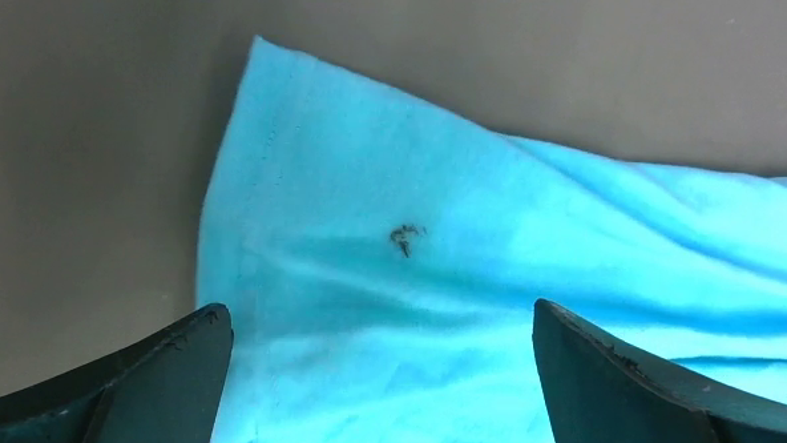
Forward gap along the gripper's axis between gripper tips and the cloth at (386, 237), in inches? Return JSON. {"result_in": 1.3}
